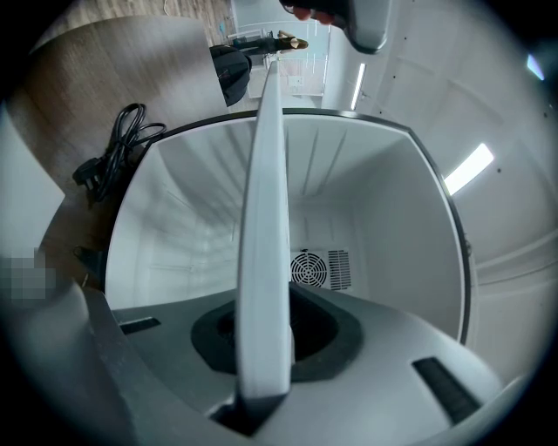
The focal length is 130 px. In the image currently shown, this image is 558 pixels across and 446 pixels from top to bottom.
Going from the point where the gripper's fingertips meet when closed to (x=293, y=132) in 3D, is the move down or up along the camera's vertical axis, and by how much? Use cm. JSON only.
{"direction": "up", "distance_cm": 17.0}

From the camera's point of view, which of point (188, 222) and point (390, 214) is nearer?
point (390, 214)

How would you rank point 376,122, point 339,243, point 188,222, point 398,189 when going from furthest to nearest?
point 339,243, point 188,222, point 398,189, point 376,122

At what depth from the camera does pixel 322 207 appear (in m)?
0.317

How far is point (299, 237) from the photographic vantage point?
11.51 inches

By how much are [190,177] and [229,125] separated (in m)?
0.122

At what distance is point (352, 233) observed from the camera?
0.290 meters

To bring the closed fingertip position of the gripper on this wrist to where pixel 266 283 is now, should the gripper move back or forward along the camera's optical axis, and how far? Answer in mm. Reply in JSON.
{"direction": "back", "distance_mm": 46}

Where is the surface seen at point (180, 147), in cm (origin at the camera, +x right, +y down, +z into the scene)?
(-14.6, -10.8, 14.9)

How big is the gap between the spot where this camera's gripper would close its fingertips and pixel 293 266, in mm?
168

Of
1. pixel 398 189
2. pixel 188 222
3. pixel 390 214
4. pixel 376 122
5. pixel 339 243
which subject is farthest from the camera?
pixel 339 243

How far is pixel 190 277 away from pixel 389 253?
0.387 meters

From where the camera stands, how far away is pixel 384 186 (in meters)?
0.196

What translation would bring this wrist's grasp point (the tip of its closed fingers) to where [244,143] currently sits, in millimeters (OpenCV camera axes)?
(-41, -158, 50)

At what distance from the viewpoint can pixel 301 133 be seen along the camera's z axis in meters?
0.154

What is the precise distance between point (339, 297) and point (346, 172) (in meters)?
0.221

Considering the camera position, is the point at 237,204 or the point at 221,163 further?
the point at 237,204

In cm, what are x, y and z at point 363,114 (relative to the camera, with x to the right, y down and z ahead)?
(11.7, -15.3, 13.7)

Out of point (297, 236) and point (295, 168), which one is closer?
point (295, 168)

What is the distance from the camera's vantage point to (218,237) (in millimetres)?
289

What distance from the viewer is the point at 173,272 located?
19.7cm

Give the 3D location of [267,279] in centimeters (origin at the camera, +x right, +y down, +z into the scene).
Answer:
(-0.7, 2.8, 6.1)

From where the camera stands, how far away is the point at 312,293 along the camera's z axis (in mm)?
85

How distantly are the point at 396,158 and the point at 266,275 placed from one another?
0.248 metres

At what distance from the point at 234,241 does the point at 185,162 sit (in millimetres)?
187

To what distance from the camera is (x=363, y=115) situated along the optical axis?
136 mm

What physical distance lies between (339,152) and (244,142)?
14.2cm
